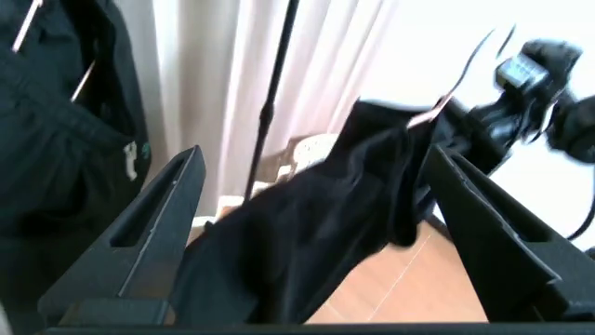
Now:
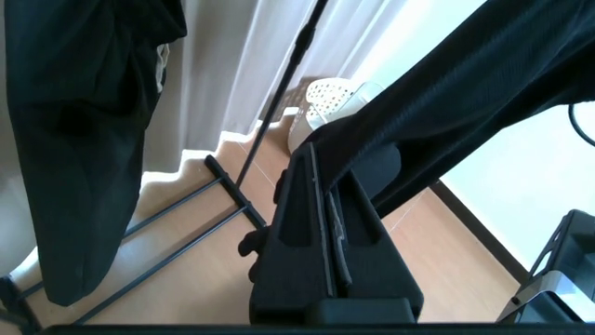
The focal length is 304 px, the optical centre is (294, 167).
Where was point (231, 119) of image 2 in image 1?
[228, 184]
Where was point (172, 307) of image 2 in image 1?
out of view
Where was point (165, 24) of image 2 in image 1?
[112, 138]
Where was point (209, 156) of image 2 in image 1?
[208, 222]
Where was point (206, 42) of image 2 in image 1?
[190, 123]
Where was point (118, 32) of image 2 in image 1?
[69, 152]
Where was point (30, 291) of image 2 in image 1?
out of view
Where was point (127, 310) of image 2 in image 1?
out of view
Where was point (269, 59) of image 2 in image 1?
[253, 128]
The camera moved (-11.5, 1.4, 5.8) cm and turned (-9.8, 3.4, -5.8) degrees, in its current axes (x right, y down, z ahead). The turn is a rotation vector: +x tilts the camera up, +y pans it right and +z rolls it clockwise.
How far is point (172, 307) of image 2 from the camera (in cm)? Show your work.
Match in image 1: out of view, so can't triangulate
Estimated depth: about 102.3 cm
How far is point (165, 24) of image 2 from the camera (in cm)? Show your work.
Match in image 1: (112, 138)
Lens distortion: small
Corrected for the turn = (112, 138) rotated by (9.8, -3.4, 5.8) degrees = (86, 61)
Parallax in x = 86 - 165 = -79 px
Pixels from centre = 86 - 294 = -208 px
Depth = (focal length * move right - pixels from centre * move ahead) / parallax = (304 * (-11.5) - (-208) * 5.8) / (-79) = (-3496 - (-1206.4)) / (-79) = -2289.6 / (-79) = 29.0 cm
